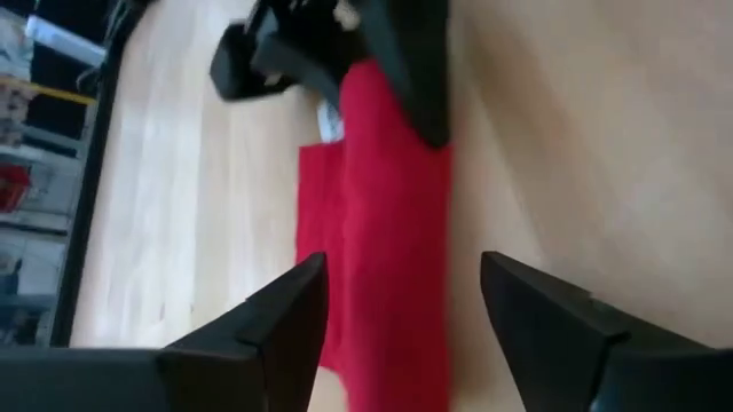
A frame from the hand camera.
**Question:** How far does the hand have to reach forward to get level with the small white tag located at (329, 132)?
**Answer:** ~112 mm

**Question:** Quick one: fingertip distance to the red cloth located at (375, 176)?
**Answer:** ~42 mm

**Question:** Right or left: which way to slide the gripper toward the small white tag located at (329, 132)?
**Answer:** Left

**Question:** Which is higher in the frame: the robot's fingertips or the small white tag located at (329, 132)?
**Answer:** The small white tag located at (329, 132)

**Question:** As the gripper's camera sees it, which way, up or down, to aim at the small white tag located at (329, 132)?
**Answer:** Up

